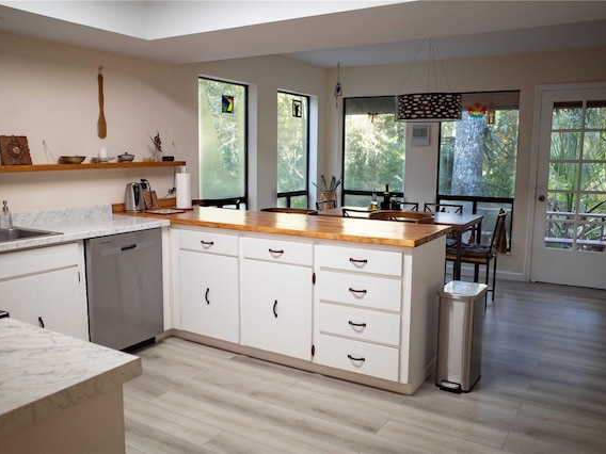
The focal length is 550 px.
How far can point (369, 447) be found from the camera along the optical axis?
252 centimetres

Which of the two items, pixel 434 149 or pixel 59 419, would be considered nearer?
pixel 59 419

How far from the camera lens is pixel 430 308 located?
3242mm

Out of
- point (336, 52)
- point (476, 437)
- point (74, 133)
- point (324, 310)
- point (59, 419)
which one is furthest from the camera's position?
point (336, 52)

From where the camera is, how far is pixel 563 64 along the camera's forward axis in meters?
5.73

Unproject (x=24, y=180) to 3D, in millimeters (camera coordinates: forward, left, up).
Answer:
(3516, 1789, 298)

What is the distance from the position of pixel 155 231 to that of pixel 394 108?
3.95 m

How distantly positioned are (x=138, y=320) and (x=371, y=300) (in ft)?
5.22

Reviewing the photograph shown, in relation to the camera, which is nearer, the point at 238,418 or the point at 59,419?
the point at 59,419

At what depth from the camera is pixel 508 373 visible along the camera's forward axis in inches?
134

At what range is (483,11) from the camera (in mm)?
2916

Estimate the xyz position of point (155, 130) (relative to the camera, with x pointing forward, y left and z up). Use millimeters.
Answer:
(4500, 1213, 792)

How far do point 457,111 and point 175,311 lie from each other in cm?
273

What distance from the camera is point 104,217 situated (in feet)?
12.9

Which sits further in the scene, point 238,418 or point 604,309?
point 604,309

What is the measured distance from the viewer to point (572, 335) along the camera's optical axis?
4.20m

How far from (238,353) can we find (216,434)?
1055 millimetres

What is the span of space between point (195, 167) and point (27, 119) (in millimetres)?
1694

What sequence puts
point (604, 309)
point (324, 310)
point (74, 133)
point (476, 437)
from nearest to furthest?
point (476, 437) < point (324, 310) < point (74, 133) < point (604, 309)

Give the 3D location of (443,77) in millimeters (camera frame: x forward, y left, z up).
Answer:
(6336, -1621, 1732)

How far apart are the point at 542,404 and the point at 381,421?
93cm

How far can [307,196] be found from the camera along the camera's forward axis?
7.02 metres

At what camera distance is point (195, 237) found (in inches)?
146
